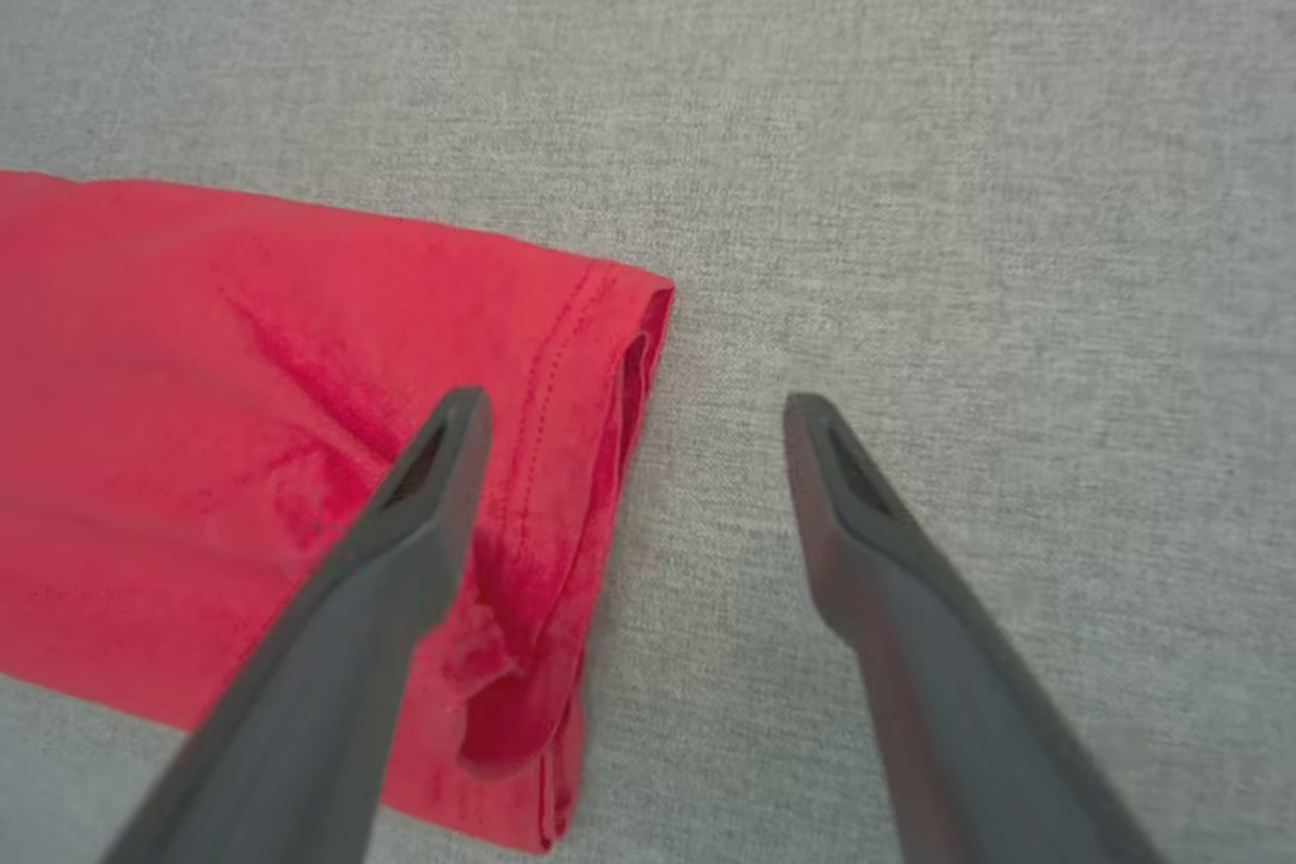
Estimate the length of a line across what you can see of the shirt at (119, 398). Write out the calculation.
Real size ~ 14.0 cm
Endpoints: (62, 691), (161, 184)
Size in the image = sqrt((161 - 62)**2 + (691 - 184)**2) = 517 px
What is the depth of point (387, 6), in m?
0.202
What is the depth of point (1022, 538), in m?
0.139
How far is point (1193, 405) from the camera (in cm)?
13.5
